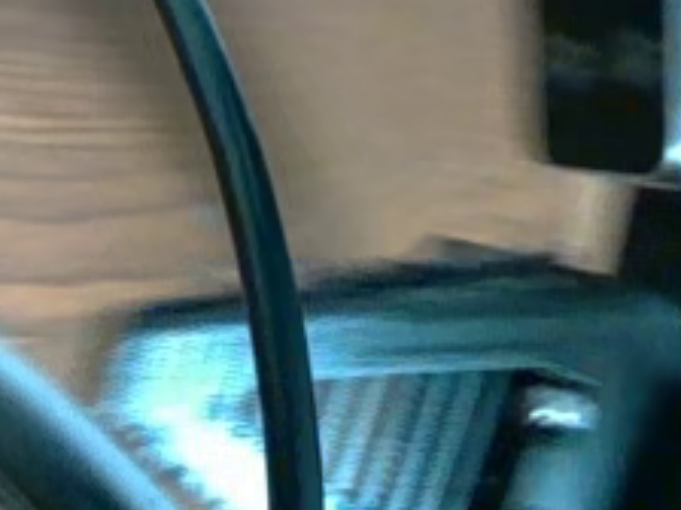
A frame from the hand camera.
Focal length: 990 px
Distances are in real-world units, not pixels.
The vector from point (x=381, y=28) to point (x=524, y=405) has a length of four hundred ninety-eight millimetres.
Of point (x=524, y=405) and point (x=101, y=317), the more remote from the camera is point (x=101, y=317).
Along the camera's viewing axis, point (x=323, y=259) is five hundred sixty-one millimetres out.
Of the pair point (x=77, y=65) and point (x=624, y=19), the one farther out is point (x=77, y=65).
